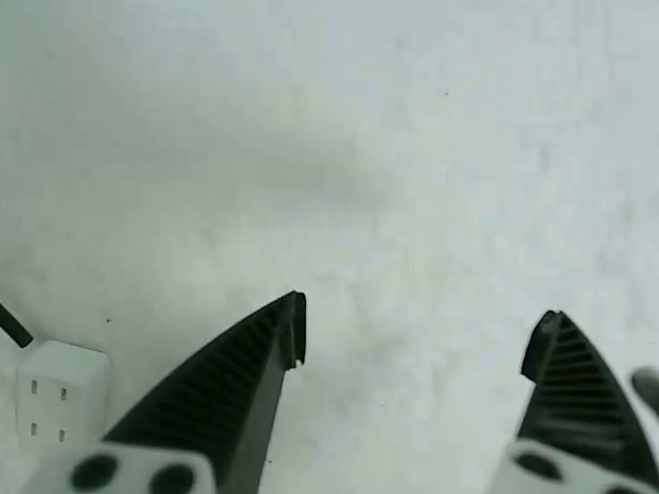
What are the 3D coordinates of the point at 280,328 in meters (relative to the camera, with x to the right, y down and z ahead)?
(-0.012, 0.019, 0.115)

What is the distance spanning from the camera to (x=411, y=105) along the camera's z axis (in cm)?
18.3

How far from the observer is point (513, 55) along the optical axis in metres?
0.17

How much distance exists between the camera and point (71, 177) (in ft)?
0.67

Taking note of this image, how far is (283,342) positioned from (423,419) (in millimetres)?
128

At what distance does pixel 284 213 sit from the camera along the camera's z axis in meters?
0.20

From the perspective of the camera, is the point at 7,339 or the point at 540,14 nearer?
the point at 540,14

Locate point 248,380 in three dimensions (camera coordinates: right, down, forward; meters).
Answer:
(-0.016, 0.027, 0.098)

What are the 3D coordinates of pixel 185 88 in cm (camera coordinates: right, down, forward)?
(-5.6, -6.2, 18.7)

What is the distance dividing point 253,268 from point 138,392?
0.292 ft

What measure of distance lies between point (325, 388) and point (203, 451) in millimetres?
144

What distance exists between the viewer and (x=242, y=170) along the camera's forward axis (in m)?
0.20

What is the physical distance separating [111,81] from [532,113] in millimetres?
161

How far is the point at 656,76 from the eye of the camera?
0.17m

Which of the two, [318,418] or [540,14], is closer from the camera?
[540,14]

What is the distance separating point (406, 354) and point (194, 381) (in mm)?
132

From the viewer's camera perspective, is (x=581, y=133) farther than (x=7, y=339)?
No

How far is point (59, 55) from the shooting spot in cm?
18.7

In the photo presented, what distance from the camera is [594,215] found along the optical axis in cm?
18.4

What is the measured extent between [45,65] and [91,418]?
0.15m

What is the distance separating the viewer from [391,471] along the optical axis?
0.23 m
